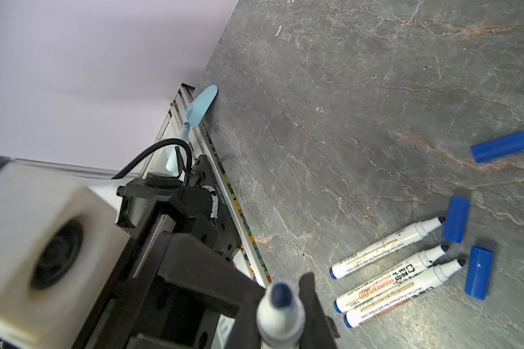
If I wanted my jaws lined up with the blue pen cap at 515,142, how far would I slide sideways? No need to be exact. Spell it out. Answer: Eighteen centimetres to the right
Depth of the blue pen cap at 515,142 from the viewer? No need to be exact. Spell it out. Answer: Twenty centimetres
